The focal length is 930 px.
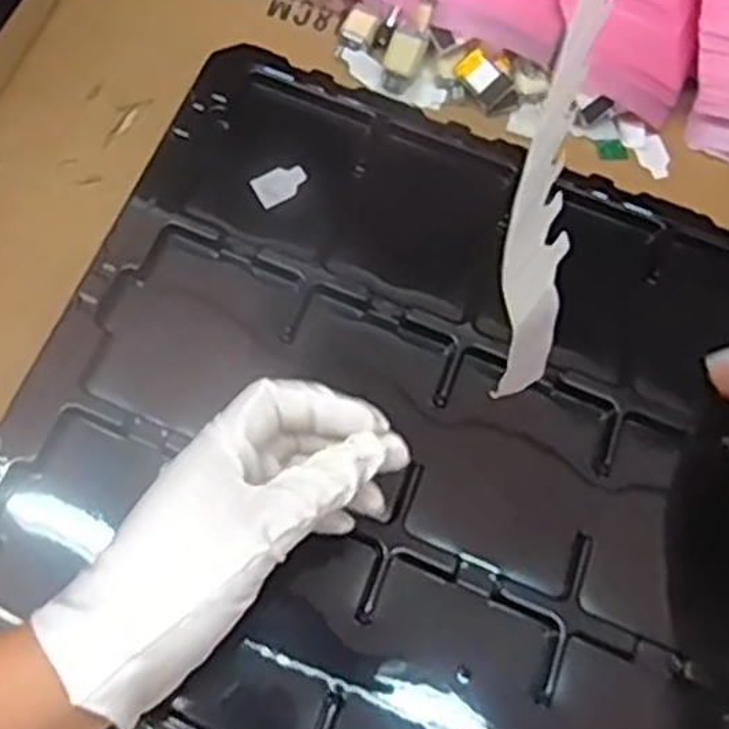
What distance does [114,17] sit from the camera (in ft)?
1.73

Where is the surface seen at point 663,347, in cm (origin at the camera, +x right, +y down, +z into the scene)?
(15.3, -1.2, 49.3)

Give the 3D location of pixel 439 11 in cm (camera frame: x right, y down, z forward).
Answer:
(4.3, -20.3, 51.2)

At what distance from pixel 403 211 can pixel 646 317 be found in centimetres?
13.7

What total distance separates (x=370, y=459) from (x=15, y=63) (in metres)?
0.32

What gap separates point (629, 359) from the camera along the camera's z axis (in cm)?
49.2

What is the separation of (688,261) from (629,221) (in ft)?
0.12

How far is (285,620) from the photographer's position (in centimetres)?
51.1

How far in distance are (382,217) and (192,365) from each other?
0.417 ft

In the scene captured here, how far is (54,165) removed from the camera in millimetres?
489

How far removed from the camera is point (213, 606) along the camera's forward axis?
333 millimetres

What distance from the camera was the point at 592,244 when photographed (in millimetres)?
506

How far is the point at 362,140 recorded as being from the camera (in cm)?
49.9

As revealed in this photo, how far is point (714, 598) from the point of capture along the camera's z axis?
18.64 inches

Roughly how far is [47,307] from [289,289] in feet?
0.40

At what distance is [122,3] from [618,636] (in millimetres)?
430

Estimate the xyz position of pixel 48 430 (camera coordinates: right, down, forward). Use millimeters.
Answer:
(-148, 30, 434)

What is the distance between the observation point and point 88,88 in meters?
0.51
